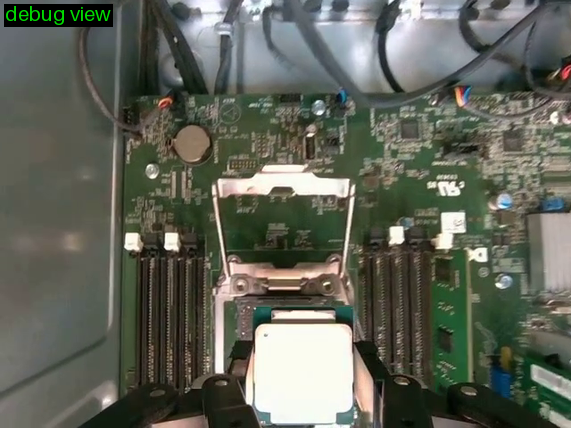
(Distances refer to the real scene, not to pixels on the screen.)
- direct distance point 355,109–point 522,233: 11.6 centimeters
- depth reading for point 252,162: 19.9 centimeters
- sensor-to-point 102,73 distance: 18.1 centimeters
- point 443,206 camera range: 19.7 centimeters
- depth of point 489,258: 19.4 centimeters
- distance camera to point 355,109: 20.1 centimeters
